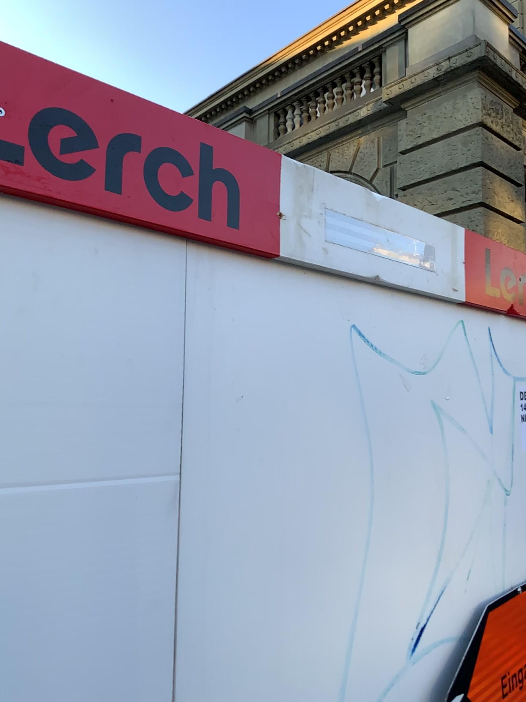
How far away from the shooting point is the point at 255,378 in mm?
794

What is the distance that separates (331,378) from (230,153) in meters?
0.36

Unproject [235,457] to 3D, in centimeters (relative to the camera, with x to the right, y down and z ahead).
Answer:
(-3, 15, 76)

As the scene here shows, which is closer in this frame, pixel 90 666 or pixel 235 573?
pixel 90 666

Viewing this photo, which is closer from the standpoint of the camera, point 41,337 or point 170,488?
point 41,337

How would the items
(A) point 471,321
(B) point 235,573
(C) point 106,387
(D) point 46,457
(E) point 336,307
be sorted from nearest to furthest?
(D) point 46,457, (C) point 106,387, (B) point 235,573, (E) point 336,307, (A) point 471,321

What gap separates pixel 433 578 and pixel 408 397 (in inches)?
12.7

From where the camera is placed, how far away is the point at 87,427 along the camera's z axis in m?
0.63

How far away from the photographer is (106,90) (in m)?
0.65

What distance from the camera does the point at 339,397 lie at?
2.99ft

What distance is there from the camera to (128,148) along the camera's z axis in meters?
0.66

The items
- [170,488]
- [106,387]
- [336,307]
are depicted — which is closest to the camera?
[106,387]

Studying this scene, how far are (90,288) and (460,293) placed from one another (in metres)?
0.75

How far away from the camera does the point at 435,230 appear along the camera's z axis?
109cm

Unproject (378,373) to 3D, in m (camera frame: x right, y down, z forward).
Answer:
(0.19, 0.05, 0.97)

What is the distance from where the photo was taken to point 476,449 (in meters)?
1.19

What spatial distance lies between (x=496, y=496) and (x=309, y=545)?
20.9 inches

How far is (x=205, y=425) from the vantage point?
2.40 ft

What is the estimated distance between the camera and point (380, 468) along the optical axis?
95 cm

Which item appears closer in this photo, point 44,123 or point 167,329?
point 44,123

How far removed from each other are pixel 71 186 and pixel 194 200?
0.16 m

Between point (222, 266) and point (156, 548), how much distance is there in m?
0.36

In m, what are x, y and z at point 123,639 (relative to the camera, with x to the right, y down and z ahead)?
(-0.15, 0.32, 0.64)
